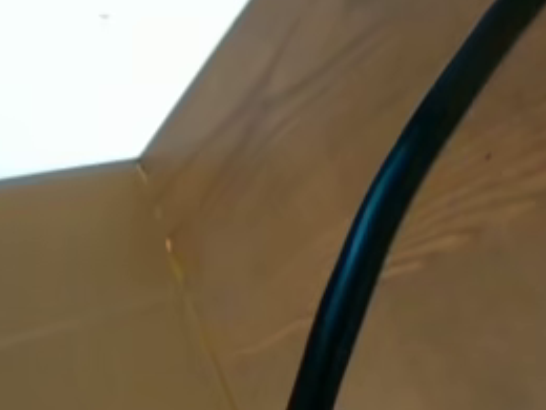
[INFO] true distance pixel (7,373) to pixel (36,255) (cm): 17
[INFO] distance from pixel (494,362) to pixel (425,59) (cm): 27
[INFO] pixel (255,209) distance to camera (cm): 85
